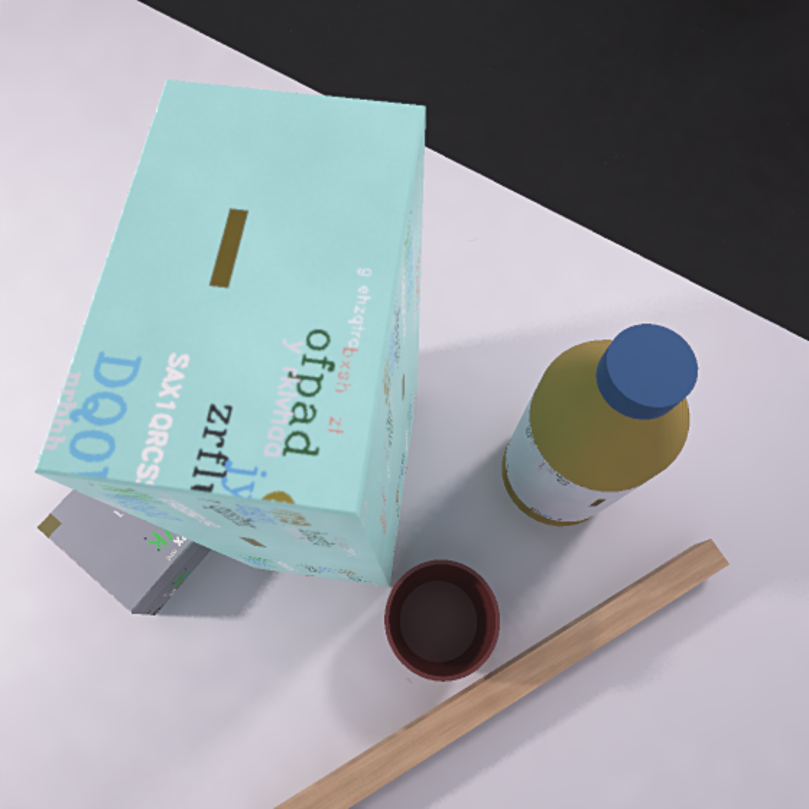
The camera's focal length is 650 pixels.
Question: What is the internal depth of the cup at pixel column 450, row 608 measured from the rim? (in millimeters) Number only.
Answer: 41

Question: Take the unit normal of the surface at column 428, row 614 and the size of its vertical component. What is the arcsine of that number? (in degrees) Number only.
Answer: 90

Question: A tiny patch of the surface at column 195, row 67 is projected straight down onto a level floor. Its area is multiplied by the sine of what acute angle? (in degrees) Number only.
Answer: 90

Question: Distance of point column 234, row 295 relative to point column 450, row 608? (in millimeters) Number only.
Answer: 225

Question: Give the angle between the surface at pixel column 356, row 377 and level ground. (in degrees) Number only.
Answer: 0

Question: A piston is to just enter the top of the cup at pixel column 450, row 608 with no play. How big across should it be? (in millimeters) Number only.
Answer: 47

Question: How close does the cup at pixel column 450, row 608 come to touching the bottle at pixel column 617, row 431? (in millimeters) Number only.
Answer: 46

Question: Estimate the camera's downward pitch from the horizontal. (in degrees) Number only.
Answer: 70

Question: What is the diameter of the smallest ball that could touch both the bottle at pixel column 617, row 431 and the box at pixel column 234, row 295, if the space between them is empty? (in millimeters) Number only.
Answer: 51

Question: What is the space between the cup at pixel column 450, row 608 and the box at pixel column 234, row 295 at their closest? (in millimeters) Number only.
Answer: 4

